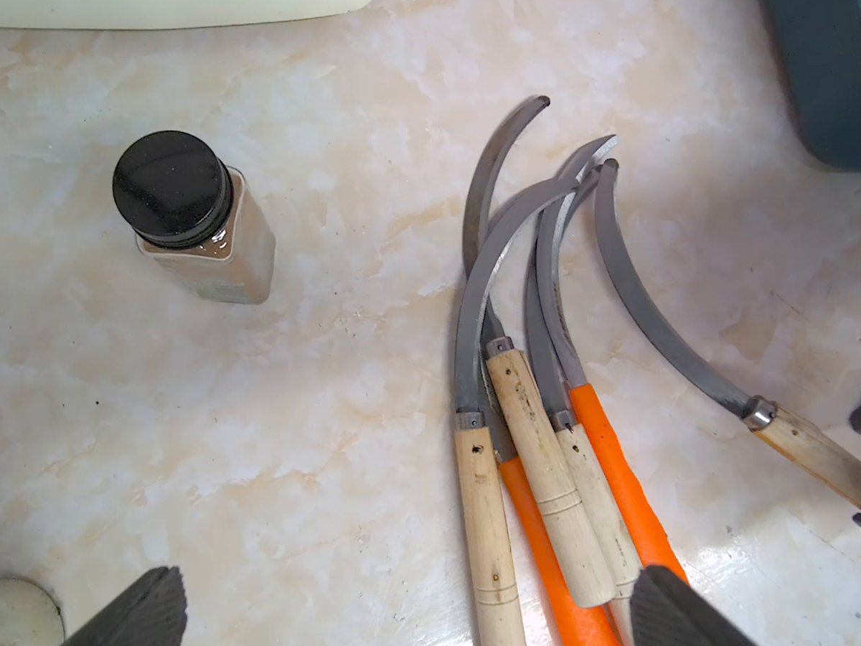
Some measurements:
In the wrist view, how should the gripper be shifted to sit in line with the spice bottle at (184, 201)?
A) left: 84 millimetres, up: 44 millimetres B) right: 84 millimetres, up: 44 millimetres C) left: 84 millimetres, down: 44 millimetres D) right: 84 millimetres, down: 44 millimetres
A) left: 84 millimetres, up: 44 millimetres

How far are the fingers' ends from the pale handle at (480, 491)?
A) 81 millimetres B) 169 millimetres C) 117 millimetres D) 244 millimetres
B) 169 millimetres

Distance the end effector must still advance to come level with the spice bottle at (184, 201)?
A) 176 millimetres B) 124 millimetres
B) 124 millimetres

